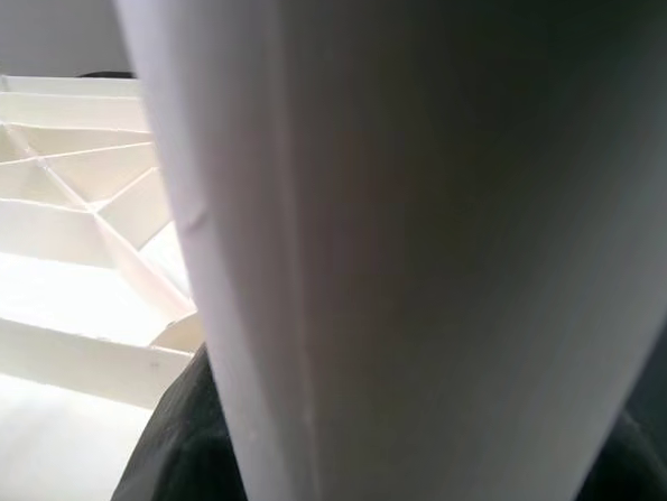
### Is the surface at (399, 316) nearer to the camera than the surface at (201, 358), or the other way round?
The surface at (399, 316)

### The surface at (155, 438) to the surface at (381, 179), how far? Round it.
5 cm

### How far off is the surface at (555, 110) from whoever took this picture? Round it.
4 cm

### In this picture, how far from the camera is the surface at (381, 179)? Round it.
5 cm

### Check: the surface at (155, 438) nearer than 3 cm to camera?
No

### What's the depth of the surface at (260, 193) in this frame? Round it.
5 cm

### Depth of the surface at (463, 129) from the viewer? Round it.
4 cm

